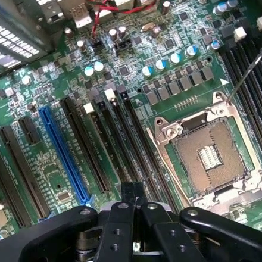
What width must the gripper clear to close on the CPU socket @ (209,155) in mm? Just the number. 78
